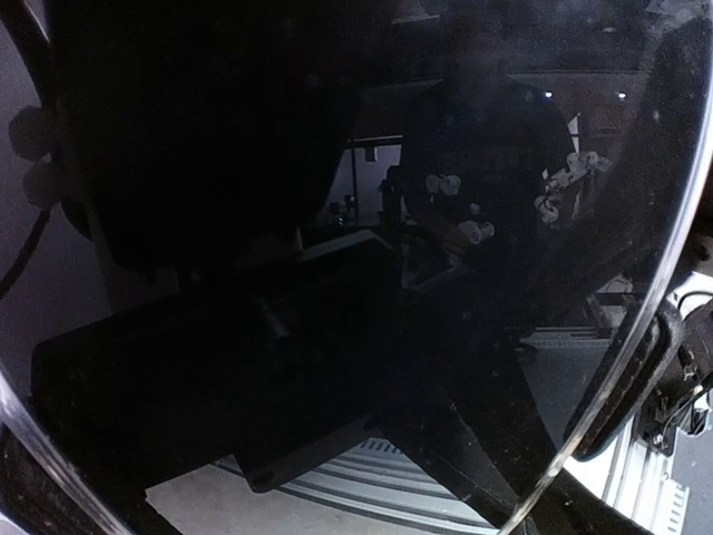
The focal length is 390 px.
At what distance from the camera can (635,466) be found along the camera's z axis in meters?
0.322

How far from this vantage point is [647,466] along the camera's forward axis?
32.1 cm

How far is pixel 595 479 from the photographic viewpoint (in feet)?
1.026

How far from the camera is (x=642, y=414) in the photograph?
35.4cm

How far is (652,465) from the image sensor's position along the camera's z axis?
32.1cm

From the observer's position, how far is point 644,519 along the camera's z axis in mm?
278

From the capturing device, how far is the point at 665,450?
0.326 metres

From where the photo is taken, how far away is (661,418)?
0.347 meters

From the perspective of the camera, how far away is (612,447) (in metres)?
0.338
